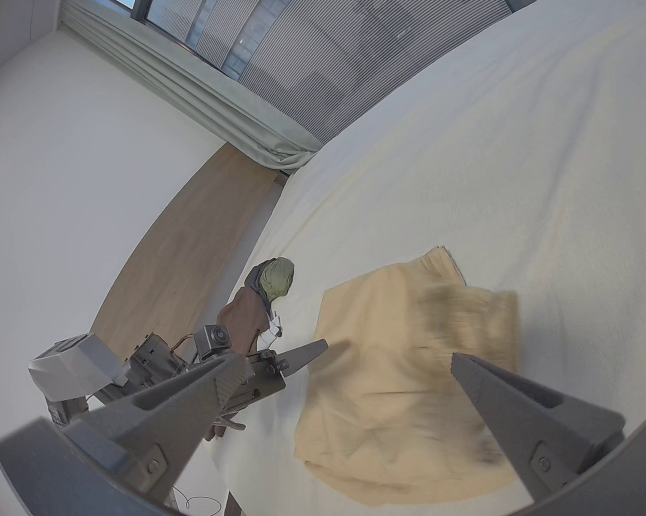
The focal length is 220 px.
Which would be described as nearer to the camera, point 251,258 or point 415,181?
point 415,181

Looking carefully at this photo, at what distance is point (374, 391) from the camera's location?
212 mm

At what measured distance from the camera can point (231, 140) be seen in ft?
3.89

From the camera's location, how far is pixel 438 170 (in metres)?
0.32

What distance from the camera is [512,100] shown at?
0.24m

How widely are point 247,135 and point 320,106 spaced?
45.0 cm

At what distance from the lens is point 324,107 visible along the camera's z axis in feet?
3.65

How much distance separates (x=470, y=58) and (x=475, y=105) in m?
0.35

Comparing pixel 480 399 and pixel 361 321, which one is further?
pixel 361 321

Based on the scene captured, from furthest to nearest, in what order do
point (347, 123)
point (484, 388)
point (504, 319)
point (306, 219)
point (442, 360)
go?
1. point (347, 123)
2. point (306, 219)
3. point (442, 360)
4. point (504, 319)
5. point (484, 388)

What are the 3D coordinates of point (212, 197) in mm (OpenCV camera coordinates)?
(-593, -313, 1107)

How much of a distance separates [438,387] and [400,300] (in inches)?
3.77

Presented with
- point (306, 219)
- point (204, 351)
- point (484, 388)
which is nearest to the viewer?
point (484, 388)

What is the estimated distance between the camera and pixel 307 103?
1.11m

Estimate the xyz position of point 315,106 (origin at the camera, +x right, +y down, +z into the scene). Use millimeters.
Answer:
(-60, -865, 1121)

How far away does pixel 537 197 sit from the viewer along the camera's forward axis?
0.16m

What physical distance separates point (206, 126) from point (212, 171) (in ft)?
1.04

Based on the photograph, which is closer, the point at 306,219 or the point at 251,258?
the point at 306,219

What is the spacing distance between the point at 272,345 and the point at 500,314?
1.463 feet

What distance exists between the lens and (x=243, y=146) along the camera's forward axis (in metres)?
1.21

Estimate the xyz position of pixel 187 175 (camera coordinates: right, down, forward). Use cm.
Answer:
(-74.5, -43.3, 107.4)

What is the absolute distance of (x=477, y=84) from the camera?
336 millimetres

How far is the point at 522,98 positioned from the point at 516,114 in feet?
0.15
